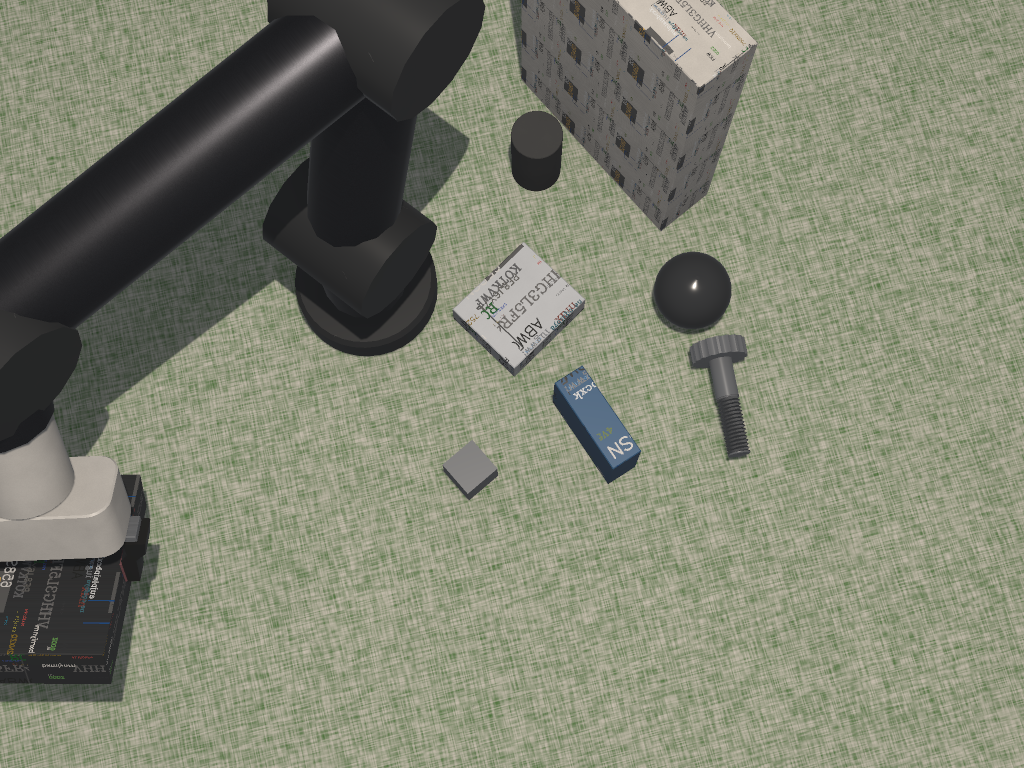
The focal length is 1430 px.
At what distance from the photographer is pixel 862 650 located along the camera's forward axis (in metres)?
1.19

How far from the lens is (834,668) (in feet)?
3.88

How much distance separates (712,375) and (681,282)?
85mm

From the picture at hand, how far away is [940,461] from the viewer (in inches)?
48.31

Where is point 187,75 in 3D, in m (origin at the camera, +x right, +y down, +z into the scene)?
(-0.300, -0.285, 1.321)

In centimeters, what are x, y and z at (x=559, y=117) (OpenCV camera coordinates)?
(4.3, -24.3, 130.0)

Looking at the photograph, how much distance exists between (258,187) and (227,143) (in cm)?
42.7

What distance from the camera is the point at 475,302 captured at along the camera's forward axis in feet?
4.05

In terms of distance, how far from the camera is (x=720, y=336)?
3.962 feet

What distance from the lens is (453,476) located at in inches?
46.95

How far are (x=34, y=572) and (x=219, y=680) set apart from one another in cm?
19.9

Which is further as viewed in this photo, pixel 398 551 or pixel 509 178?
pixel 509 178

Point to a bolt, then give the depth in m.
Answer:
[725, 385], 1.210 m

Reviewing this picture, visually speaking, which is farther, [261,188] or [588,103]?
[261,188]

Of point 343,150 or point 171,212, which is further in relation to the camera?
point 343,150

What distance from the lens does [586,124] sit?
125.2 cm

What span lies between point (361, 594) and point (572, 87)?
0.47 metres

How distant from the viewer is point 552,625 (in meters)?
1.19
